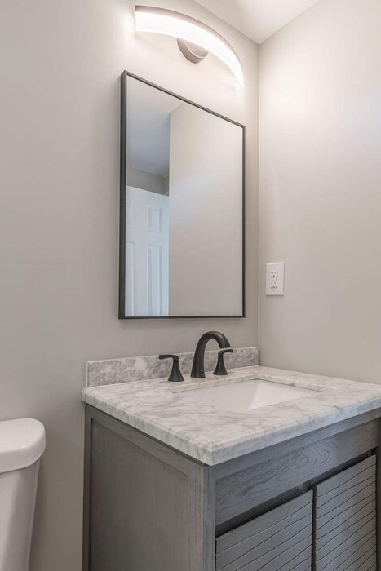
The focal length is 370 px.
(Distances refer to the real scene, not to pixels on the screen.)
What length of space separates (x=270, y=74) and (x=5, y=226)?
4.39 ft

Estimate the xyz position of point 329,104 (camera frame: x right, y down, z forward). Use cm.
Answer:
(52, -68, 143)

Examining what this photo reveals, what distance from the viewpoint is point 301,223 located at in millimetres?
1498

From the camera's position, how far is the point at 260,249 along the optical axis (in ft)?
5.46

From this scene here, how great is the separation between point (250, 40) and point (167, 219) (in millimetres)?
998

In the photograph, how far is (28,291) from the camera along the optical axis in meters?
1.00

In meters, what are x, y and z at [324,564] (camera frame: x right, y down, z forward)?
(0.35, 0.73, 0.95)

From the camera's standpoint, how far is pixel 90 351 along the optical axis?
1.13 m

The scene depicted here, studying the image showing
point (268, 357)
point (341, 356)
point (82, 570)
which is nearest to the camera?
point (82, 570)

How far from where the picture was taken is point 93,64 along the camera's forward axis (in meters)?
1.17

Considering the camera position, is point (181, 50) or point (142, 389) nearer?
point (142, 389)

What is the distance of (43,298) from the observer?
1034mm

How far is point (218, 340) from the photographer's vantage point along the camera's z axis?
124cm

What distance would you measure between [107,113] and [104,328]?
2.27 ft

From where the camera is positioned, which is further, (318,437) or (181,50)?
(181,50)

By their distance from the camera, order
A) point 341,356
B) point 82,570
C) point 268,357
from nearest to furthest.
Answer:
point 82,570 < point 341,356 < point 268,357

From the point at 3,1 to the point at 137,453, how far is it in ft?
4.10

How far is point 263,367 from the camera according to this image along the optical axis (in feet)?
5.18

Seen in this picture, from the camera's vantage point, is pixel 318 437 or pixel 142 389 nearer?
pixel 318 437

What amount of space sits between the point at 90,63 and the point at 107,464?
1210 millimetres

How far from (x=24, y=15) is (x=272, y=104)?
3.36ft

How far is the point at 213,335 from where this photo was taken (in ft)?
4.10

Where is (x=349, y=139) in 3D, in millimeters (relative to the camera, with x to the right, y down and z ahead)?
(569, -521, 1362)
